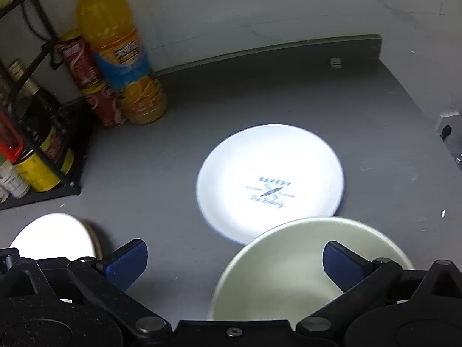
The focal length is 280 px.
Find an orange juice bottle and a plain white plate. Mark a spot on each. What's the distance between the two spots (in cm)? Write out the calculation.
Orange juice bottle: at (103, 13), depth ≈ 30.3 cm
Plain white plate: at (267, 176), depth ≈ 34.7 cm
Gap across the image ≈ 31.0 cm
Depth gap = 34.7 − 30.3 = 4.4 cm
Total distance = √(gap across the image² + depth gap²) = √(31.0² + 4.4²) = 31.3 cm
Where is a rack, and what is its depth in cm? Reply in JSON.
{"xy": [78, 134], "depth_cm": 44.3}
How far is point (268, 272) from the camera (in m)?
0.208
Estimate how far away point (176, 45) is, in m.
0.443
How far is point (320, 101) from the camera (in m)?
0.420
